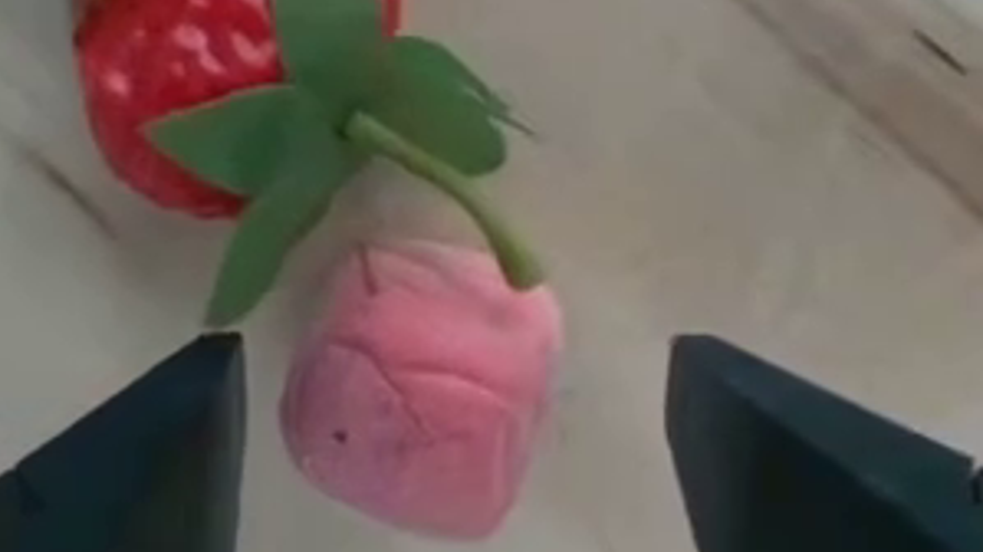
### i wonder if the pink cube is wider than 6 centimeters
no

### How far does the pink cube lie from the point of view of this shot? Give it in cm.
10.4 centimeters

### What's the camera depth reading for the red strawberry at <172, 41>? Give it in cm.
9.4 centimeters

